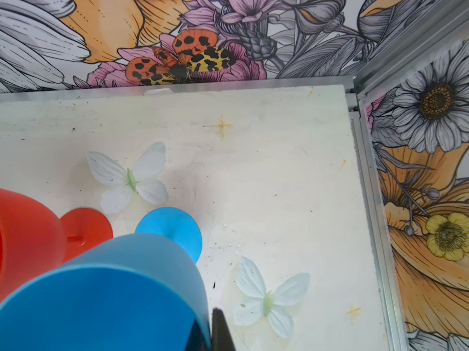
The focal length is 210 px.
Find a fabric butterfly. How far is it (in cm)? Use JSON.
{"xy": [197, 55], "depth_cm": 27.9}
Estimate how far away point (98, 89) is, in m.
0.297
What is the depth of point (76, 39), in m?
0.234
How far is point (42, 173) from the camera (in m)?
0.274
